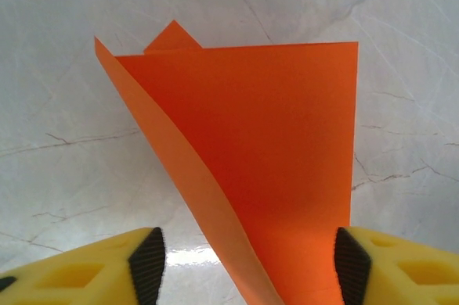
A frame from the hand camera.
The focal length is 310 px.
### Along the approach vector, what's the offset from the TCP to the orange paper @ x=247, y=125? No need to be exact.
2in

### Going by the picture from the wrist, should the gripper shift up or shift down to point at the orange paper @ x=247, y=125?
up

